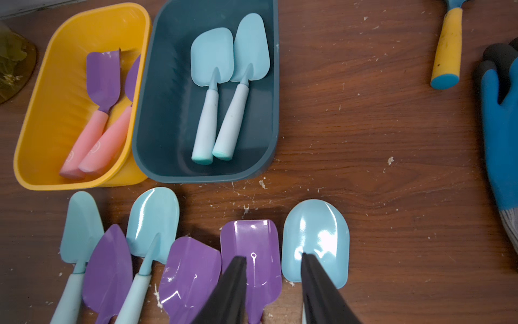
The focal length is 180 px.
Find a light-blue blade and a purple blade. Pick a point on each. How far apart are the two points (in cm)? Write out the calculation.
Light-blue blade: pixel (317, 235), depth ≈ 20.5 cm
Purple blade: pixel (252, 246), depth ≈ 20.9 cm
Gap across the image ≈ 7.4 cm
Depth gap = 20.9 - 20.5 = 0.4 cm
Distance = sqrt(gap across the image^2 + depth gap^2) = sqrt(7.4^2 + 0.4^2) = 7.4 cm
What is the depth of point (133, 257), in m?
0.245
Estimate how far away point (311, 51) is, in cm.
28.0
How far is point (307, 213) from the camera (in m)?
0.211
